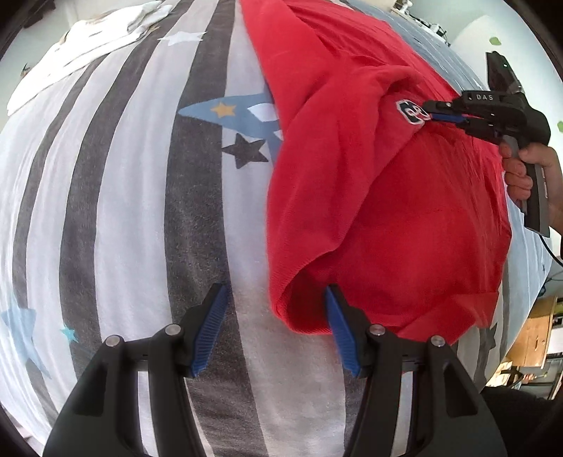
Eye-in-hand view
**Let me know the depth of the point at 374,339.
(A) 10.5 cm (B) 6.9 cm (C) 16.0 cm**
(B)

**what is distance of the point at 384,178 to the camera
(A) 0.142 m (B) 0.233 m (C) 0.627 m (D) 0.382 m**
(A)

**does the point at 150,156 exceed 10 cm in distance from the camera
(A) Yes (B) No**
(A)

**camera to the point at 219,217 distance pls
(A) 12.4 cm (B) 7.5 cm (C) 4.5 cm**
(A)

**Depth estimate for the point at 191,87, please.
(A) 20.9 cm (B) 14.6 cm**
(B)

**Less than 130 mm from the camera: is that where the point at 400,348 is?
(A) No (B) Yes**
(B)

